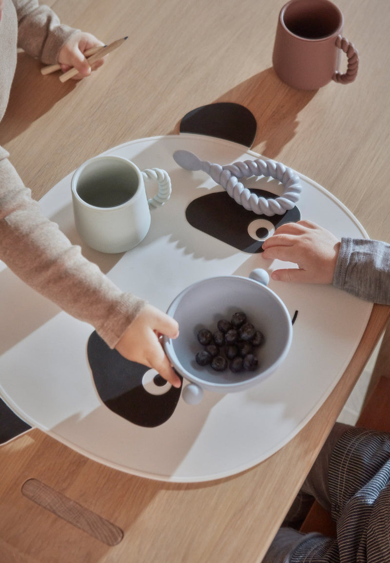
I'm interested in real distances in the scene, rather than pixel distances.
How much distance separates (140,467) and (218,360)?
14 cm

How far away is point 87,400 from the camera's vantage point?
0.60 meters

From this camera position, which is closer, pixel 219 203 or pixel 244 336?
pixel 244 336

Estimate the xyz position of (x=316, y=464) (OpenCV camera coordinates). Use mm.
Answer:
(202, 303, 858)

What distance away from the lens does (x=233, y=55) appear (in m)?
0.85

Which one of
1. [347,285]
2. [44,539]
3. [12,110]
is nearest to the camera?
[44,539]

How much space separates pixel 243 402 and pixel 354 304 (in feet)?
0.62

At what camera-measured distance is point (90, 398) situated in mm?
600

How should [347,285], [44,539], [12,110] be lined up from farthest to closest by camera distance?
[12,110], [347,285], [44,539]

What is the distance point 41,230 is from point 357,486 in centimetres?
57

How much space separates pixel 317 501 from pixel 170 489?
34 centimetres

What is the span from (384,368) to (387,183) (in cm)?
33

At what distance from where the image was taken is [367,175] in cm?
74

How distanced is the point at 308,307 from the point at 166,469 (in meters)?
0.26

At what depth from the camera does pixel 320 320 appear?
637mm

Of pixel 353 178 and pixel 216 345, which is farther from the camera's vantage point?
pixel 353 178

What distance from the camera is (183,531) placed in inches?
21.2

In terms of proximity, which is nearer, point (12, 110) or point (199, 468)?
point (199, 468)

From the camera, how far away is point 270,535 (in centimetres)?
53

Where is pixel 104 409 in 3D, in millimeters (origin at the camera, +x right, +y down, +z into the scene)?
(-104, 147, 594)

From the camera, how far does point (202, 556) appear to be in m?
0.53

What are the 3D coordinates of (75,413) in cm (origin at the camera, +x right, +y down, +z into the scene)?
(-14, 15, 59)

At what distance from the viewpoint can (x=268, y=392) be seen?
23.5 inches
